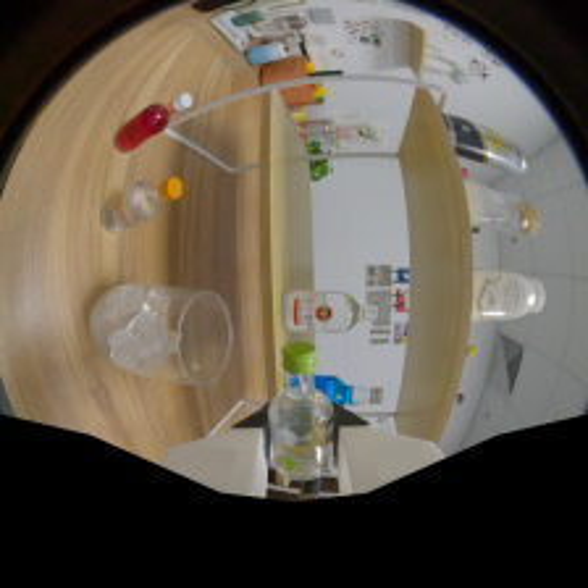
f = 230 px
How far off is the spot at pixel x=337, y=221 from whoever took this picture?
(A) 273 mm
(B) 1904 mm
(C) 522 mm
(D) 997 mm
(B)

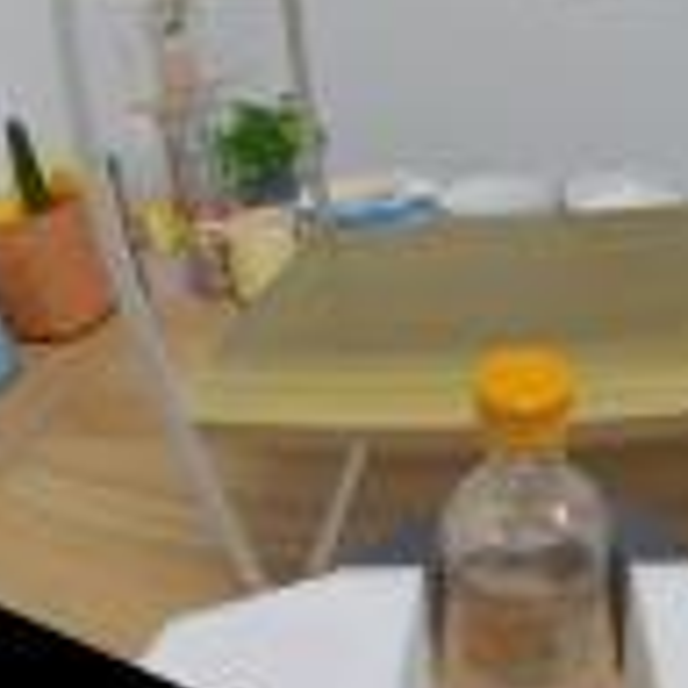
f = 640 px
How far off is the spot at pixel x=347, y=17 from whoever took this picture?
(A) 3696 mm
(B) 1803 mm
(B)

